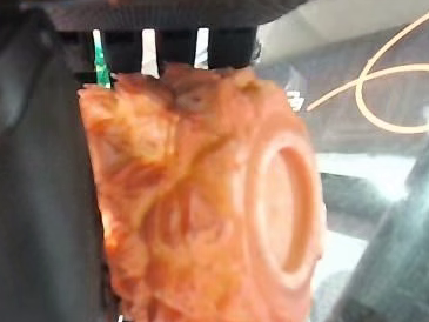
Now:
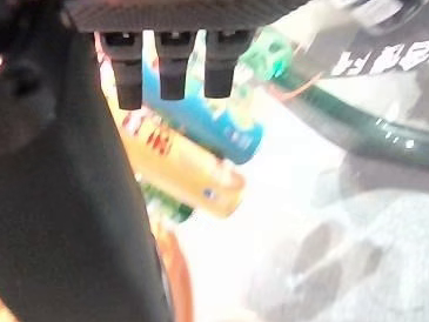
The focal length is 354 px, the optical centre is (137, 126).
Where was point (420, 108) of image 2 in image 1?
hidden
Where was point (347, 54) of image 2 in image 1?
hidden
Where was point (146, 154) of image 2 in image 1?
hidden
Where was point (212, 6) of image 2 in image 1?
on the gripper
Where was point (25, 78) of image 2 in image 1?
on the gripper
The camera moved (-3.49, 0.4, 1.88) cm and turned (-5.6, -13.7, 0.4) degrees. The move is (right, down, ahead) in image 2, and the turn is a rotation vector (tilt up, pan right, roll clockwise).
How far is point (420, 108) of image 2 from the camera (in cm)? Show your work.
Match in image 1: hidden, so can't triangulate
Depth by eye ≈ 30.6 cm
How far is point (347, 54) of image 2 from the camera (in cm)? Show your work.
Match in image 1: hidden, so can't triangulate
Depth by eye ≈ 39.0 cm
